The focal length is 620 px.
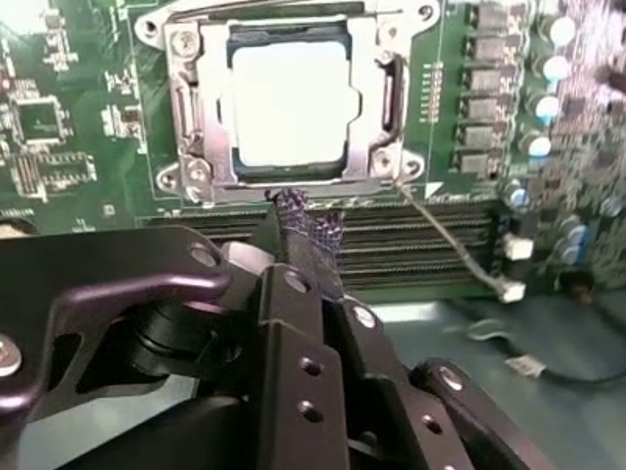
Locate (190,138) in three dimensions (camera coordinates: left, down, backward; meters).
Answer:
(0.045, -0.035, -0.226)

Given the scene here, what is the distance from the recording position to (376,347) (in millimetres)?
116

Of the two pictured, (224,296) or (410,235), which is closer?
(224,296)

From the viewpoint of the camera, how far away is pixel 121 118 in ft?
0.740

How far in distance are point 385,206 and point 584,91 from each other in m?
0.081

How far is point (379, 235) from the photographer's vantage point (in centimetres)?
25.7

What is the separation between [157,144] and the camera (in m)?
0.232

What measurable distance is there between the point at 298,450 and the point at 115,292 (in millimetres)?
37

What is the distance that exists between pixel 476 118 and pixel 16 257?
189 millimetres

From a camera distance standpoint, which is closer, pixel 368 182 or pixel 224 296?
pixel 224 296

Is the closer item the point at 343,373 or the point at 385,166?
the point at 343,373

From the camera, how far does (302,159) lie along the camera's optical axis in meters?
0.232

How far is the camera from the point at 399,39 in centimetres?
22.0

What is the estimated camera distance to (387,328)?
0.269 meters

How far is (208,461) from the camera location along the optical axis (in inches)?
2.90

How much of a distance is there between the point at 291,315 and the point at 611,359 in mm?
183

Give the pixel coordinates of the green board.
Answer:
[41,113]

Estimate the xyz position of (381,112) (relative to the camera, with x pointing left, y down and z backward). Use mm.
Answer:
(-24, -43, -229)
